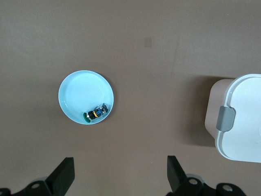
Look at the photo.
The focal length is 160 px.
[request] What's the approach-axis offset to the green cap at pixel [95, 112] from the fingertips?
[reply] 35.2 cm
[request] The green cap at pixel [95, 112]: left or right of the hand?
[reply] Left
